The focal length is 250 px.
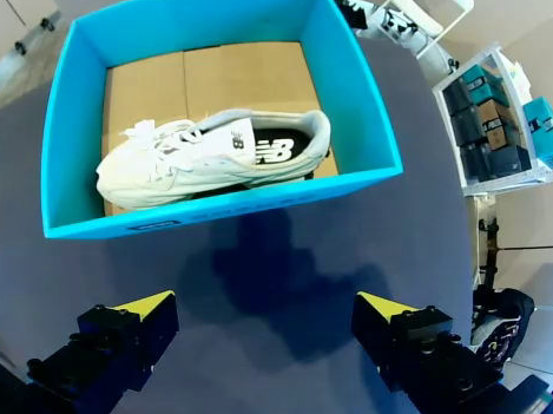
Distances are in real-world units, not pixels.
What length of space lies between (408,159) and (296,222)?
24.9 centimetres

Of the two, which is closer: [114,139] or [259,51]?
[114,139]

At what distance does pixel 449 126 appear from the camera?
1327mm

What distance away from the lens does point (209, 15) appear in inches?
11.00

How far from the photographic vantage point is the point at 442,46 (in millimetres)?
1579

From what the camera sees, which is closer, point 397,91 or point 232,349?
point 232,349

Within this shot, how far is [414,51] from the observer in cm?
156.3

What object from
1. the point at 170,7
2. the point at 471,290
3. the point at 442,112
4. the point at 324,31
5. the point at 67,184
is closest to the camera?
the point at 67,184

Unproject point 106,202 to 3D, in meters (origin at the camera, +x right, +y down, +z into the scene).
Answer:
(-0.247, -0.007, 0.302)

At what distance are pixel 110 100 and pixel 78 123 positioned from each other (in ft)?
0.32

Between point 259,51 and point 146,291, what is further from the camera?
point 259,51

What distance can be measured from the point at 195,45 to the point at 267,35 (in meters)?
0.12

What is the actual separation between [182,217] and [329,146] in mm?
249

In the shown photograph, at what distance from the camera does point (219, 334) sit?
313 mm

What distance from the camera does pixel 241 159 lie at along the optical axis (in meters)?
0.24

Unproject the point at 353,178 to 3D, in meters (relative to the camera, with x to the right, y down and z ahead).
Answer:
(0.072, -0.026, 0.224)

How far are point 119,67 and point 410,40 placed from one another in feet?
7.47

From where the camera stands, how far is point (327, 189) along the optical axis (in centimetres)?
23.5

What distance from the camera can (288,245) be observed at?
34.7 centimetres

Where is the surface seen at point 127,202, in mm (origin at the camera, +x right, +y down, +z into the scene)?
(-174, -5, 255)

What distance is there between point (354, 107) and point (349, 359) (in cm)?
38.4

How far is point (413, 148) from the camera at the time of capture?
1.364 feet

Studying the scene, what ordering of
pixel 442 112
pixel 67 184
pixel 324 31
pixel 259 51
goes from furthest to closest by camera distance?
pixel 442 112, pixel 259 51, pixel 324 31, pixel 67 184
